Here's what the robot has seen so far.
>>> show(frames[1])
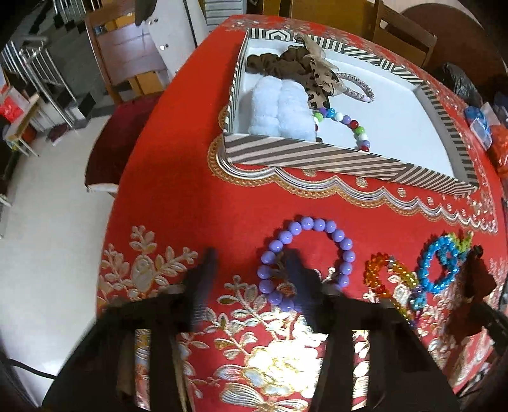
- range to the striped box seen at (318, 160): 0.135 m
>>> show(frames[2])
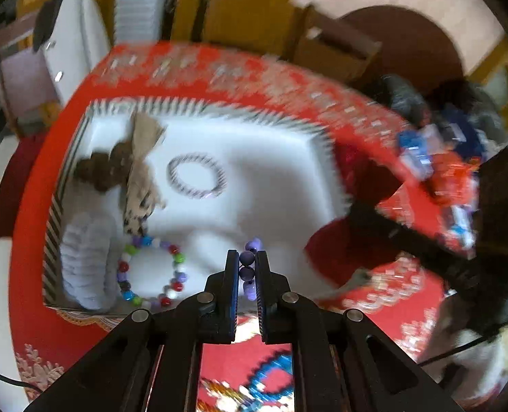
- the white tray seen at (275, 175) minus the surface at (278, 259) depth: 0.044 m
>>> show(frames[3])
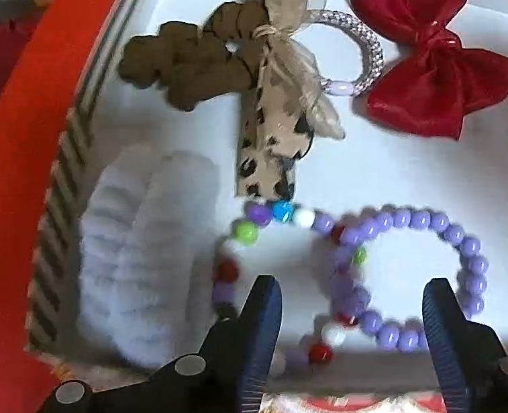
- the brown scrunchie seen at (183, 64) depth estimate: 0.187 m
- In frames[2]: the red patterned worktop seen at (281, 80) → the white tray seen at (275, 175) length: 0.258 m
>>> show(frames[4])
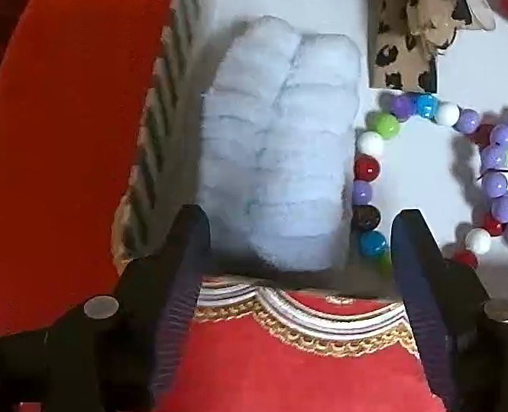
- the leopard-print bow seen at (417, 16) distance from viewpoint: 0.143 m
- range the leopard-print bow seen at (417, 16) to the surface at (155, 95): 0.092 m
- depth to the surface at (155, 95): 0.142 m
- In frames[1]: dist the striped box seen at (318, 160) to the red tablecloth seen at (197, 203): 0.094 m
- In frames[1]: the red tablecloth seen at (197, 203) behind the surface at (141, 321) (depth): 0.080 m
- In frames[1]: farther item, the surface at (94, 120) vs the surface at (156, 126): the surface at (94, 120)
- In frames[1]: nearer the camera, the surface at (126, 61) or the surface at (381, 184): the surface at (381, 184)
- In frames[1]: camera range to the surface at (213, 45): 0.235 m
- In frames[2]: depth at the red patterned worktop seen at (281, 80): 0.383 m
